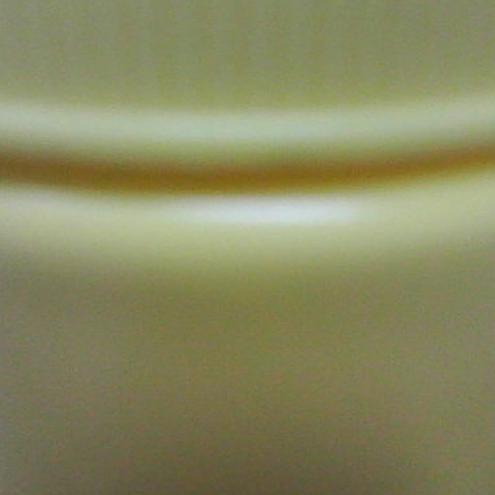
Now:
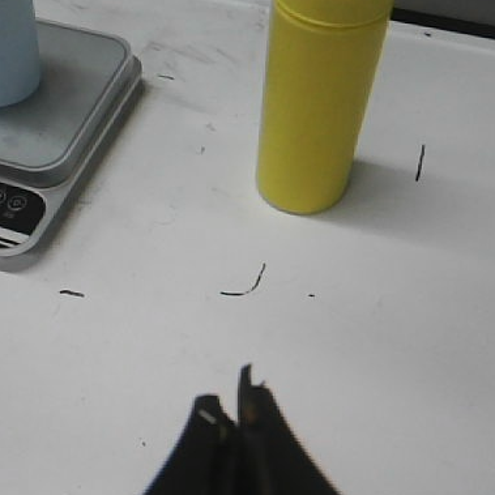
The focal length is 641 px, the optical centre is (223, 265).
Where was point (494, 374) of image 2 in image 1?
out of view
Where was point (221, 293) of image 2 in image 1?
out of view
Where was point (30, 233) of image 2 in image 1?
out of view
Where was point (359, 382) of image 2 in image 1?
out of view
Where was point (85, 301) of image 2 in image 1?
out of view
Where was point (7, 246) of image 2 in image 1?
out of view
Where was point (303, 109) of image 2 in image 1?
out of view
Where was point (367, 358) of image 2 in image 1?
out of view
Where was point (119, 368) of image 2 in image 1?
out of view
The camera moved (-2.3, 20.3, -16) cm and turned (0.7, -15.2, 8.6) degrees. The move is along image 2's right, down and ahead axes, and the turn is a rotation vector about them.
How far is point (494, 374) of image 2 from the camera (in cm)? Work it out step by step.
Same point in image 1: out of view, so can't triangulate
Depth ≈ 37.0 cm
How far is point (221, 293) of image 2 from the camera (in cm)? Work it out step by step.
Same point in image 1: out of view, so can't triangulate
Depth ≈ 40.1 cm
